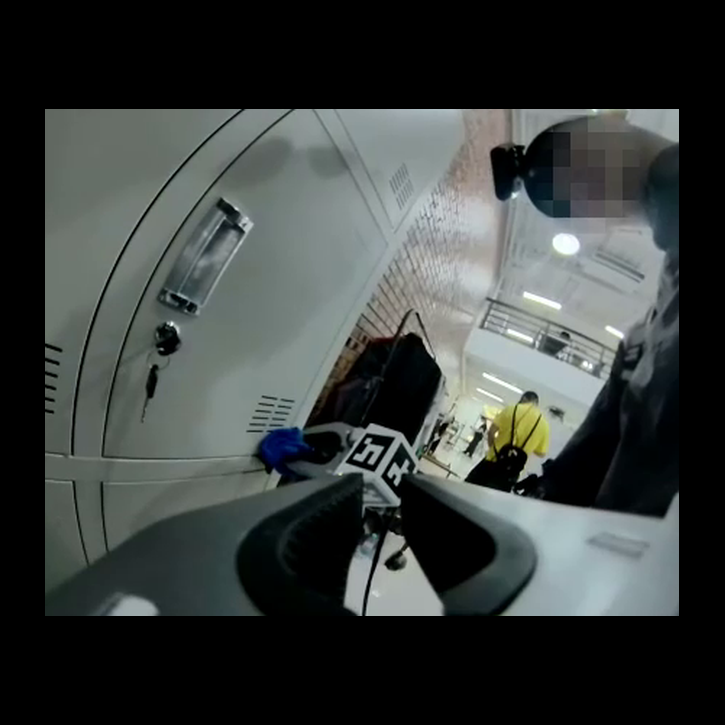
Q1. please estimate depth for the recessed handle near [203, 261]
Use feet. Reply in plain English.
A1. The z-distance from the camera to the recessed handle near [203, 261] is 0.5 ft.

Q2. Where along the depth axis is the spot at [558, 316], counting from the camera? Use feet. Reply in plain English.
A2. Along the camera's viewing axis, the spot at [558, 316] is 12.7 ft out.

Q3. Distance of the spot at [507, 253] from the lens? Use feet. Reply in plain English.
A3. The camera depth at the spot at [507, 253] is 12.7 ft.

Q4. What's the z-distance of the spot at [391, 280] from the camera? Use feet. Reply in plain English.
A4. The camera depth at the spot at [391, 280] is 3.8 ft.

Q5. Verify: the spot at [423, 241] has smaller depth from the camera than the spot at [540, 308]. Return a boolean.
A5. true

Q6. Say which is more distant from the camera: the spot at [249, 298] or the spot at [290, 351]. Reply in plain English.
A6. Between the spot at [249, 298] and the spot at [290, 351], the one lying at greater depth is the spot at [290, 351].

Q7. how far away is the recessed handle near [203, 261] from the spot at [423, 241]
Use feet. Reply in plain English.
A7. The Euclidean distance from the spot at [423, 241] to the recessed handle near [203, 261] measures 4.6 ft.

